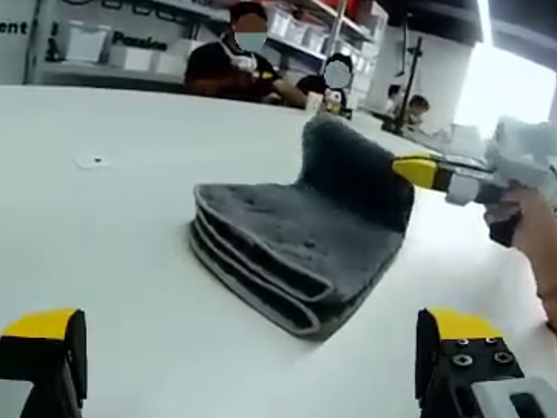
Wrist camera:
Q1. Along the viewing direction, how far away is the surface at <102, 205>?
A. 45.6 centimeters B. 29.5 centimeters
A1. B.

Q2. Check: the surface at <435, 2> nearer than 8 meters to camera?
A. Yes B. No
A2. A.

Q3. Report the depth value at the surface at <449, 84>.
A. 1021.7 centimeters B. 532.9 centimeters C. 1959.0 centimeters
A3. B.

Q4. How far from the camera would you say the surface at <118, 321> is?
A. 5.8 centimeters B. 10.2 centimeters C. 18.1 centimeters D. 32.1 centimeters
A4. C.

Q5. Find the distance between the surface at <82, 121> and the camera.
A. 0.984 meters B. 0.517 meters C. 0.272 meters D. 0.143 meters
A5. B.

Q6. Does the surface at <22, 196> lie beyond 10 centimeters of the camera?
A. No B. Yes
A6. B.

